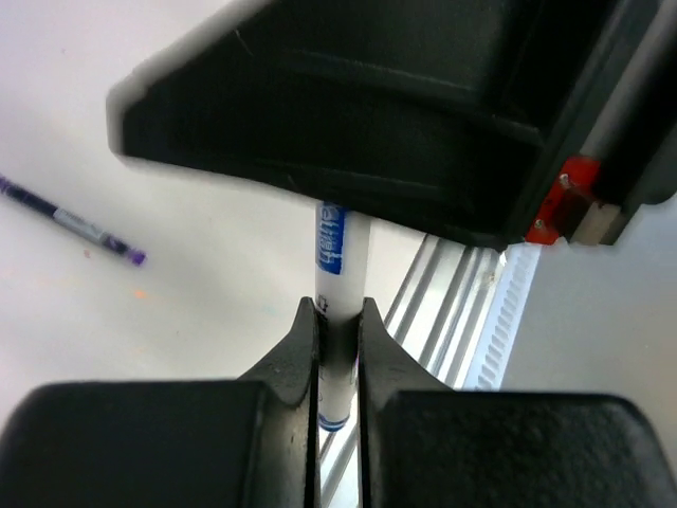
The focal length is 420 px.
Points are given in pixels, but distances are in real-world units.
**Now find how far point (146, 22) is from point (398, 191). Round it. Spell it out.**
fourteen inches

**Between point (152, 197) and point (193, 309), how far is it? Round it. Spell it out.**
three inches

**Estimate how far from the lens point (398, 191) is. Round it. Spell it out.**
three inches

